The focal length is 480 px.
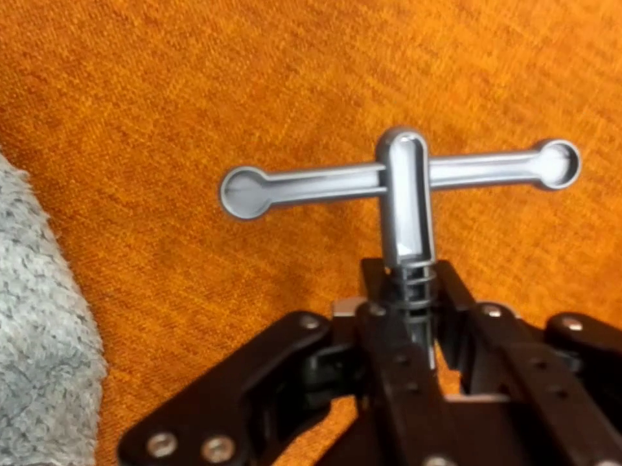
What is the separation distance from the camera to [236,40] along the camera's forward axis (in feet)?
0.661

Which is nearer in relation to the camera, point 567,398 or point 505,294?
point 567,398

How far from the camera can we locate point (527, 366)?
0.313 ft

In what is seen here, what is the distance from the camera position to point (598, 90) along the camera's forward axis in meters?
0.224

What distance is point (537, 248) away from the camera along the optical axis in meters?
0.239

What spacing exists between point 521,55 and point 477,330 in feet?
0.502

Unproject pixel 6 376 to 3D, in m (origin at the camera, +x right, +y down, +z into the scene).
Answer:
(-0.119, 0.056, 0.190)

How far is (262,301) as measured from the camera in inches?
8.95

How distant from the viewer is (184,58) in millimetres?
201

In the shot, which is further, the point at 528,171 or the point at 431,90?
the point at 431,90

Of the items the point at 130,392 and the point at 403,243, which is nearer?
the point at 403,243

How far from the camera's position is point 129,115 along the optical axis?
203 mm

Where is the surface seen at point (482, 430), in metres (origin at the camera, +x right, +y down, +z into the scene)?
(0.032, 0.037, 0.087)

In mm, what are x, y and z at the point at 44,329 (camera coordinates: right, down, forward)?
(-106, 38, 191)

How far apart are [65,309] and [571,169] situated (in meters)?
0.197

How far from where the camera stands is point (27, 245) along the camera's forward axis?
0.598ft

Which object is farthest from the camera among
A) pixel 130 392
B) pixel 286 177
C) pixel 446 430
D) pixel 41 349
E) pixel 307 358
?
pixel 130 392

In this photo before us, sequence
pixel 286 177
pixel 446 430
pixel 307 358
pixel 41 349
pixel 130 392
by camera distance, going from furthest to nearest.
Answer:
pixel 130 392 → pixel 41 349 → pixel 286 177 → pixel 307 358 → pixel 446 430

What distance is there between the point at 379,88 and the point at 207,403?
16.3 centimetres

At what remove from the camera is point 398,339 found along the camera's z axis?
4.24 inches

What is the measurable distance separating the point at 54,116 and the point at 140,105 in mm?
35

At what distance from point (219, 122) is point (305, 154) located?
40 mm

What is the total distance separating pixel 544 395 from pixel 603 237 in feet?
0.626
